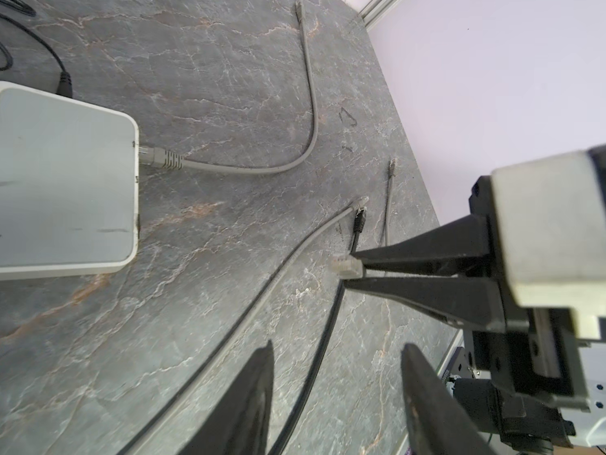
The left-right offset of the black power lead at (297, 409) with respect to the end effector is 2.8cm left.
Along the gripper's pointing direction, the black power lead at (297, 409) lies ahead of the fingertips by 8.2cm.
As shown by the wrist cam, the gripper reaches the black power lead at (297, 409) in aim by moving down.
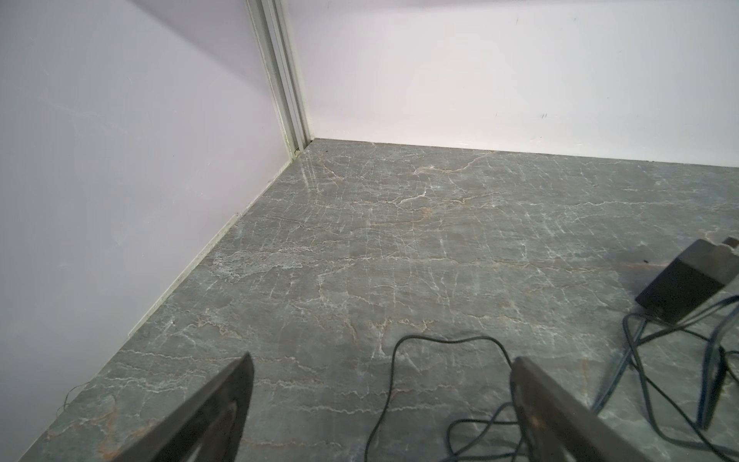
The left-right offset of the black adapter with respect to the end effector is 21.8cm right.
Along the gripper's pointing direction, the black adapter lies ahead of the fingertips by 8.3cm.
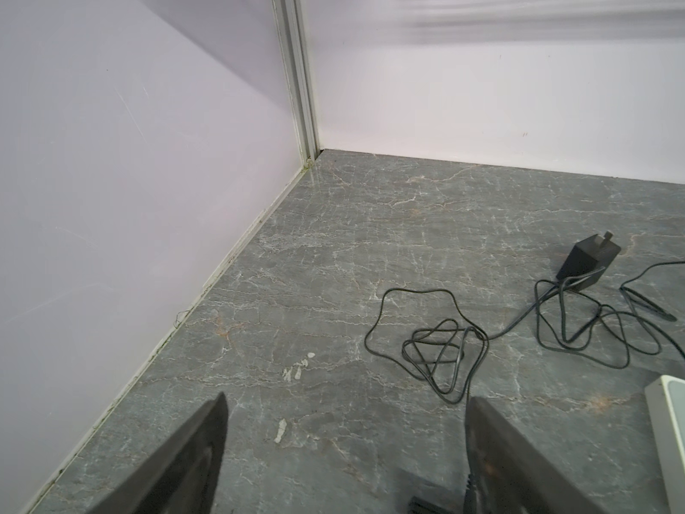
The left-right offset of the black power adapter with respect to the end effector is 26.2cm right.
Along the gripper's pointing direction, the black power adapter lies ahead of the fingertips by 19.7cm.
